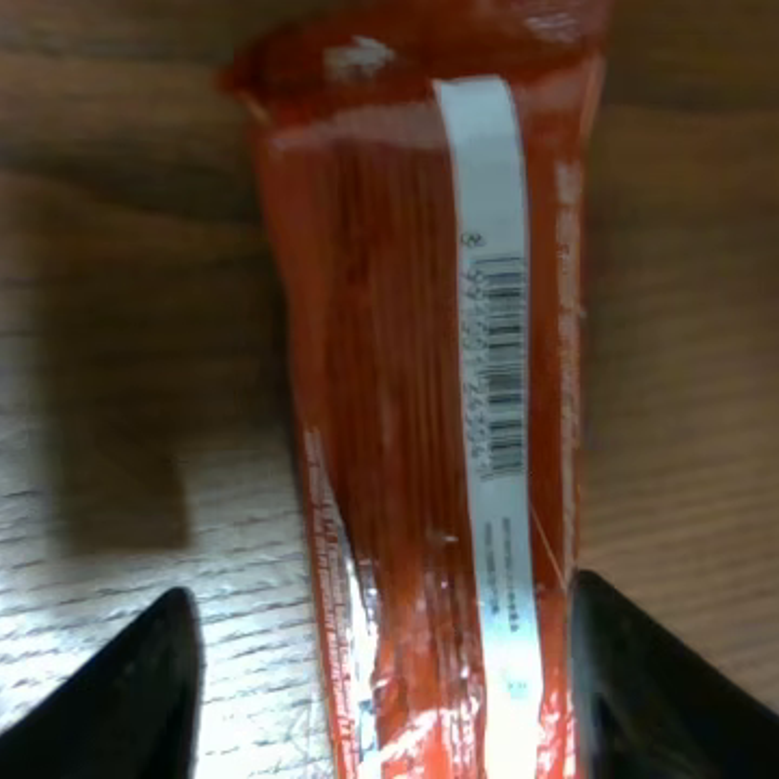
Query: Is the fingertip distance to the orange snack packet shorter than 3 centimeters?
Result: nope
